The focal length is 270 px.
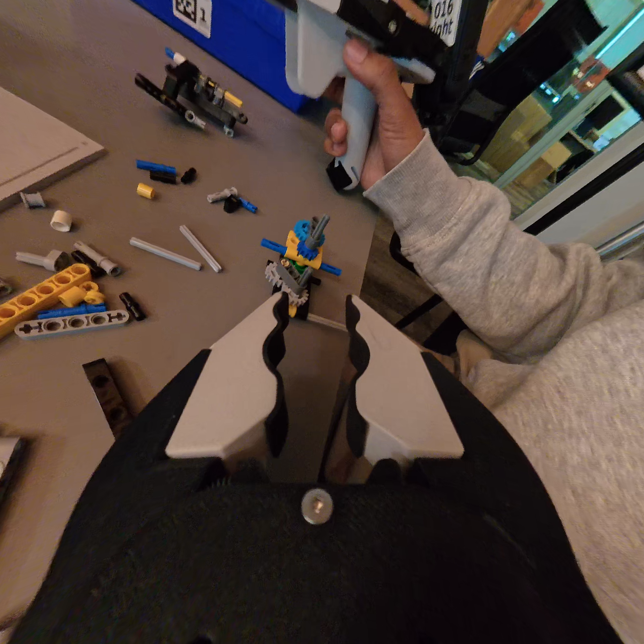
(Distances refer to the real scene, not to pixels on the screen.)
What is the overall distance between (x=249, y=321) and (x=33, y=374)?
9.4 centimetres

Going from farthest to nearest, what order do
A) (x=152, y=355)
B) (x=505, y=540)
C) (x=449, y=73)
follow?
1. (x=449, y=73)
2. (x=152, y=355)
3. (x=505, y=540)

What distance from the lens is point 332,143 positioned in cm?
25.4

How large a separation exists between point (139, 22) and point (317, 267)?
1.116 ft

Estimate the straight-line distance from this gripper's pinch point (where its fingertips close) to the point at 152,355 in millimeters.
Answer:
93

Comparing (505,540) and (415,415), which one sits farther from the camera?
(415,415)

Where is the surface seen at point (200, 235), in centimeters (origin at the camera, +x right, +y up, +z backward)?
(-8.3, 5.9, -18.4)

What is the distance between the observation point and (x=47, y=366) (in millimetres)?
116

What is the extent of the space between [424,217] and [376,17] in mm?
146

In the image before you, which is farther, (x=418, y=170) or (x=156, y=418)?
(x=418, y=170)

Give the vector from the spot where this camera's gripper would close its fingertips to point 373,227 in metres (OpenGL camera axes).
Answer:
(0.055, 0.087, -0.137)

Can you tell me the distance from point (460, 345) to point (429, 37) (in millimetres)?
283

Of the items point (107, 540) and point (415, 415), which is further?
point (415, 415)

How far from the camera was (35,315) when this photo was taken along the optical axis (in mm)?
121

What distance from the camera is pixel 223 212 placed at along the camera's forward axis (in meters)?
0.203

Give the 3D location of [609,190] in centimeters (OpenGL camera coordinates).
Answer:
(217.6, 99.5, -204.2)

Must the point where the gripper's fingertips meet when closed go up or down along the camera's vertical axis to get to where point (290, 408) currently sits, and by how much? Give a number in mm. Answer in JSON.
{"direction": "down", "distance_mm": 64}

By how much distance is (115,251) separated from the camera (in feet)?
0.502

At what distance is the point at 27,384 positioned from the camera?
11.0 centimetres

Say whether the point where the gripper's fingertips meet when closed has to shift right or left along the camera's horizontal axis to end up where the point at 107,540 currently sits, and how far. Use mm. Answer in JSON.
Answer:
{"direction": "left", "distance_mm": 39}

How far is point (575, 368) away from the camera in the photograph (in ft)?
0.547

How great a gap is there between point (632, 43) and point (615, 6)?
609 mm

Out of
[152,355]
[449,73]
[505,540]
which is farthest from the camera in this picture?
[449,73]

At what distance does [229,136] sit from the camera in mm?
252

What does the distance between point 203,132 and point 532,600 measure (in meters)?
0.316

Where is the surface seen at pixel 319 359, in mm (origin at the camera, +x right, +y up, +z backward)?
(-1, -25, -180)

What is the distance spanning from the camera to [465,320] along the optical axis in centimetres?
31.1
